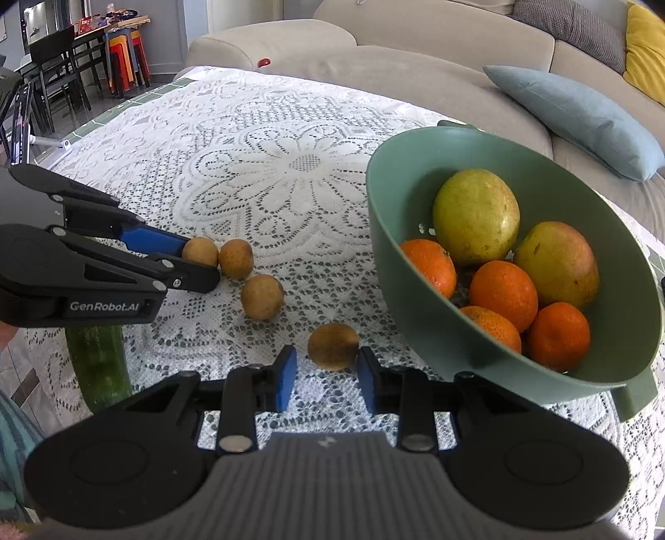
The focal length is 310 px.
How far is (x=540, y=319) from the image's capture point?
0.153m

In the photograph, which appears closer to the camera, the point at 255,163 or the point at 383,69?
the point at 255,163

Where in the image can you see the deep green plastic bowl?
(416, 291)

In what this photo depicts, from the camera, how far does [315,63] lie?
24.01 inches

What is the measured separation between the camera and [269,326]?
0.181 m

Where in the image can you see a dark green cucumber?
[100, 366]

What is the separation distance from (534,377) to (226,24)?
2869mm

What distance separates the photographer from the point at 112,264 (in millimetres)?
109

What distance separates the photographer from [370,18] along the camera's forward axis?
0.901 m

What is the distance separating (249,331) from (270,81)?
53.1cm

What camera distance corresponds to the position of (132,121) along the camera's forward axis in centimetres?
39.6

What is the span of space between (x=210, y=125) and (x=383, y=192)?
12.18 inches

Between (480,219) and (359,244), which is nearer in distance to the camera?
(480,219)

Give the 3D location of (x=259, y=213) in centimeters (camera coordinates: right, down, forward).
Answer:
(-5.6, -5.4, 24.4)

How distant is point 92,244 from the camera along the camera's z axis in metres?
0.110

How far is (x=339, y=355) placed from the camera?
0.144 metres

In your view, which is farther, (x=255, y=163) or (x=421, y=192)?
(x=255, y=163)

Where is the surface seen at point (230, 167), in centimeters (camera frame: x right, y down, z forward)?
(-9.8, -11.3, 29.0)

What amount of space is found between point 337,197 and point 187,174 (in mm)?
156
